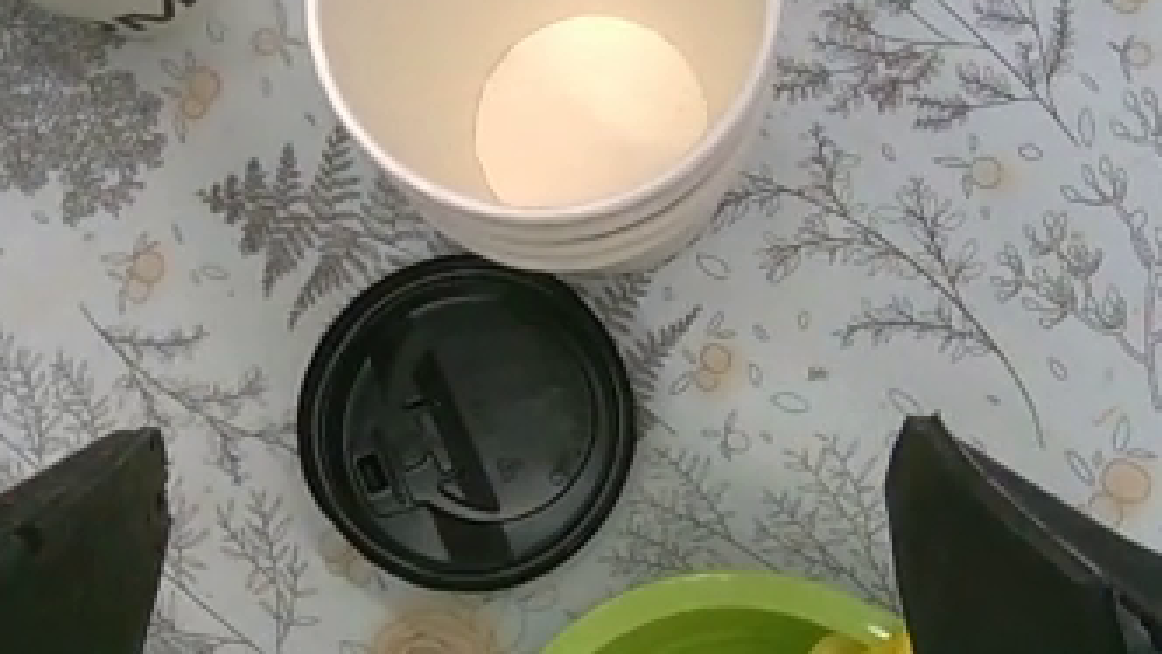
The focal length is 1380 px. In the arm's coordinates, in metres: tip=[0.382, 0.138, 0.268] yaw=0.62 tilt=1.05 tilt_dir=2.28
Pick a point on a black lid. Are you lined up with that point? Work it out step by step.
Black lid: pixel (463, 407)
Spot straight below the gripper: (671, 497)
Error right in the picture ≈ -0.057 m
Error up in the picture ≈ 0.025 m
Picture right, in the arm's axes = (cos(yaw), sin(yaw)) = (cos(0.62), sin(0.62)) = (0.814, 0.581)
Picture up, in the arm's axes = (-sin(yaw), cos(yaw)) = (-0.581, 0.814)
Move = error right × picture right + error up × picture up = -0.057 × (0.814, 0.581) + 0.025 × (-0.581, 0.814) = (-0.061, -0.013) m
New position = tip + move = (0.382, 0.138) + (-0.061, -0.013) = (0.321, 0.125) m
Length of the move = √((-0.061)² + (-0.013)²) = 0.062 m
Lined up (within 0.02 m)? 0.062 ≥ 0.02, so no
